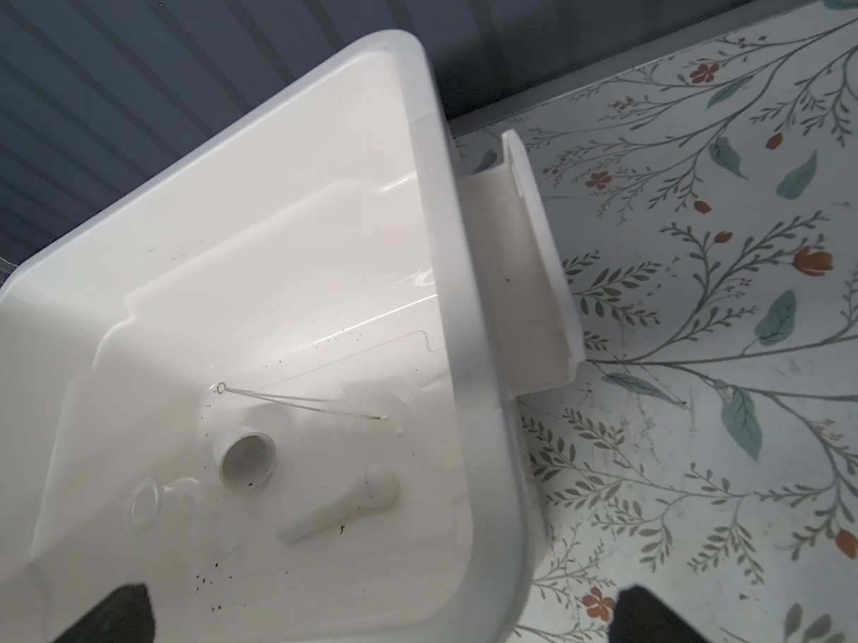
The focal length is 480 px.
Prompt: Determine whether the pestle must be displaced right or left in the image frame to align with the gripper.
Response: Right.

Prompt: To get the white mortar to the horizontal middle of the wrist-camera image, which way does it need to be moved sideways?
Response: Right.

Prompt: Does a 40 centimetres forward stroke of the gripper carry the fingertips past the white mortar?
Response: Yes.

